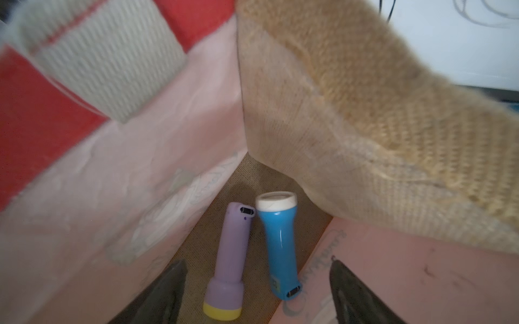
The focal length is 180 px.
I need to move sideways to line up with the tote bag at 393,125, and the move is 5 centimeters to the right.
